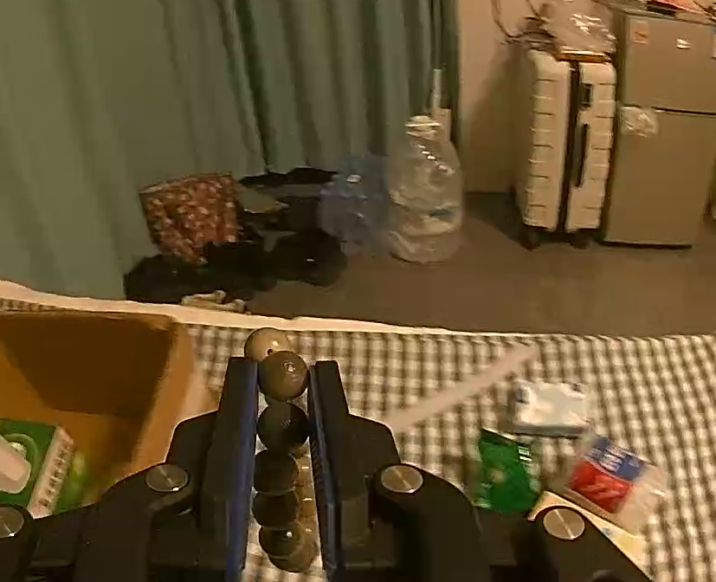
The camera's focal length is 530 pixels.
Report the depth value at the white tube at (462, 388). Give it in mm. No need to be exact. Answer in JSON.
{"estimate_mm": 497}
Compute the depth of the pale blue-white pack at (545, 404) in camera coordinates. Give it in mm. No need to be exact. Answer in JSON.
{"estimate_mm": 459}
Verify: the surface at (637, 301) has smaller depth from the camera than the red-and-white packet at (611, 474). Answer in JSON.
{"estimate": false}
Who's farther from the camera here, the green packet at (503, 471) or the surface at (119, 294)? Answer in JSON.
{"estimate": "surface at (119, 294)"}
How much further from the lens than the surface at (397, 539) is the surface at (137, 155) (mm)? No need to be exact. Answer in JSON.
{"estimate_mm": 1406}
Tell me the distance from the camera to the surface at (4, 77). Give it in mm. No need to be exact. Answer in JSON.
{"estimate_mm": 842}
Let me know the depth of the surface at (232, 421). Give it in mm. No need to be exact. Answer in JSON.
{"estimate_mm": 91}
If you measured straight from the red-and-white packet at (611, 474) to the pale blue-white pack at (545, 404) with a ruler, what would you get (mm)? No need to be exact. Answer in JSON.
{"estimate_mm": 108}
